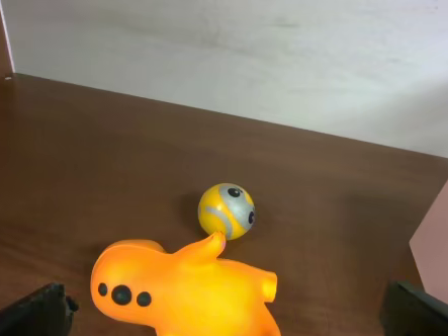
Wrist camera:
### Suppose the image is rotated 180 degrees. Which of the ball at (226,206) or the smooth orange animal at (185,292) would end up nearer the top edge?
A) the smooth orange animal
B) the ball
A

### In top-left-origin pixel coordinates, is the y of the ball at (226,206) minus the y of the smooth orange animal at (185,292) positive or negative?
A) positive
B) negative
B

